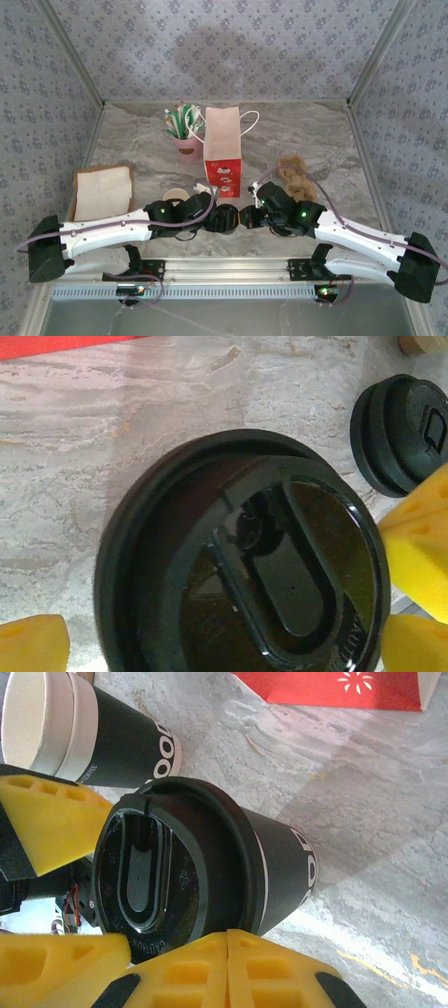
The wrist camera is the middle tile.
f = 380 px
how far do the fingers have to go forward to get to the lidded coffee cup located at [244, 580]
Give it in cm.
0.9 cm
